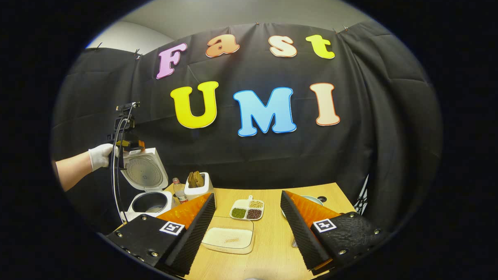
<question>From the viewpoint of this shot, is the white rice cooker at [148, 202] under 200 mm away?</question>
<answer>No</answer>
<question>Find out if the point at [288, 162] is farther than 530 mm from the camera</question>
<answer>Yes</answer>
<question>please estimate depth for the white chopstick holder at [197, 185]</question>
<answer>540 mm</answer>
<question>What's the depth of the point at [283, 223] in this frame?</question>
<answer>434 mm</answer>
<question>Does the point at [231, 191] or the small bottle at [180, 191] sit farther from the camera?</question>
<answer>The point at [231, 191]</answer>
<question>How far away from the viewer does the point at [238, 95] sit?</question>
<answer>715 mm</answer>
<question>The point at [245, 205] — depth?</question>
<answer>571 mm</answer>
<question>In this picture, how far from the camera is the point at [192, 56]?</question>
<answer>665 mm</answer>
